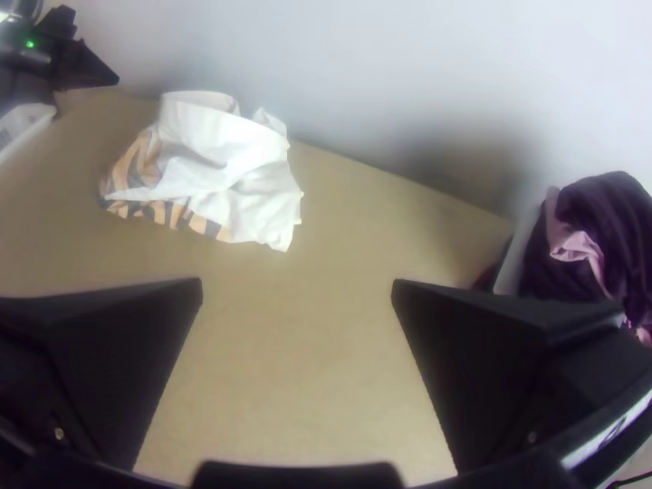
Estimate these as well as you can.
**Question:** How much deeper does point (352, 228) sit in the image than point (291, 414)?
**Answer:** 156 millimetres

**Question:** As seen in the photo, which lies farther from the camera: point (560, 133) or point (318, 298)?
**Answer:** point (560, 133)

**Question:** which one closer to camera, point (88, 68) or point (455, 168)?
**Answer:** point (88, 68)

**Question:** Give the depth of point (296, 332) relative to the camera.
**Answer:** 330 millimetres

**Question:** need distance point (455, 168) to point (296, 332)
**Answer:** 465 millimetres

